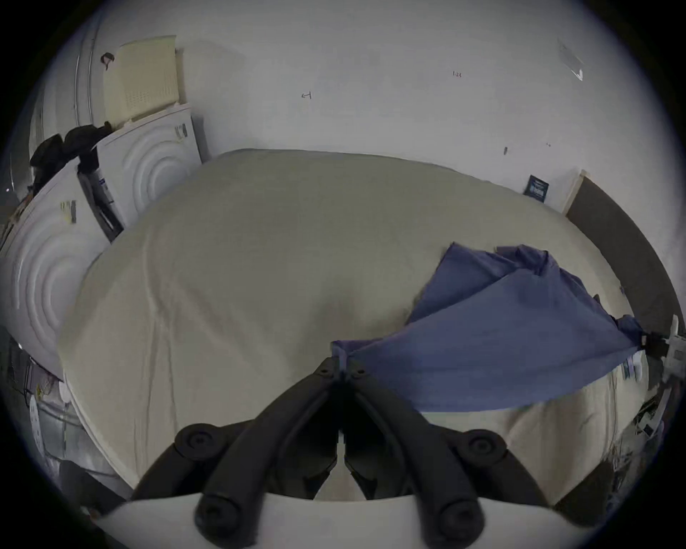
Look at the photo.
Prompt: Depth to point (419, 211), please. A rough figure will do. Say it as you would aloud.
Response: Four hundred thirty-four millimetres

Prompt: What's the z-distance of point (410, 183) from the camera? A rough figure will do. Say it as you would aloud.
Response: Five hundred fifty-seven millimetres

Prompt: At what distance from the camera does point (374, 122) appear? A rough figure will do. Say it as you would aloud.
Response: Seven hundred twenty-five millimetres

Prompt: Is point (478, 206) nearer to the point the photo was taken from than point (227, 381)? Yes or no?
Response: No

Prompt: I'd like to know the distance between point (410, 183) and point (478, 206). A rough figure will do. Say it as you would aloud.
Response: Two hundred twenty-four millimetres

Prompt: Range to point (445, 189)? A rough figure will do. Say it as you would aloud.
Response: Five hundred fifty-nine millimetres

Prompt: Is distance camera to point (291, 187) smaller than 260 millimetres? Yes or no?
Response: No

